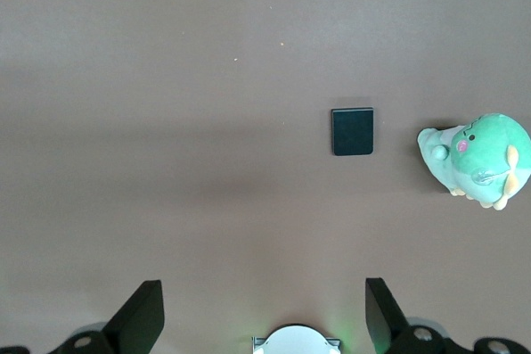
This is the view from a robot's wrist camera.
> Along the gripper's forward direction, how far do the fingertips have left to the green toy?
~294mm
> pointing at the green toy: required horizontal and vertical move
right 273mm / up 27mm
